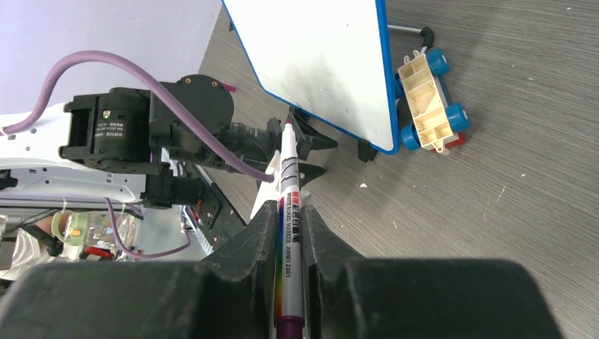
* **far object the point at <190, 226> vs the point at <562, 193>:** The point at <190, 226>
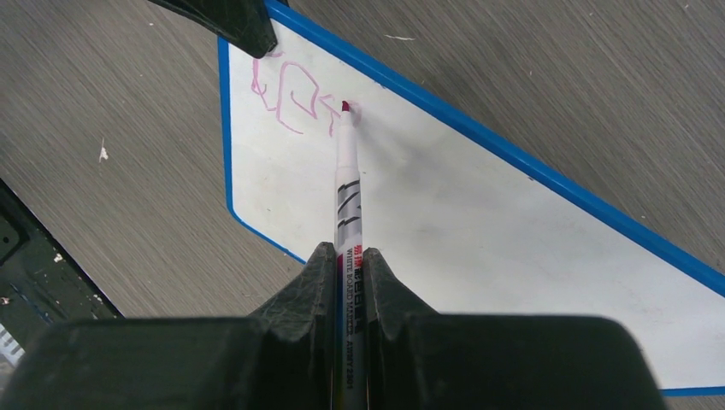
* **far object the point at <279, 308> vs the point at <191, 89>:** The point at <191, 89>
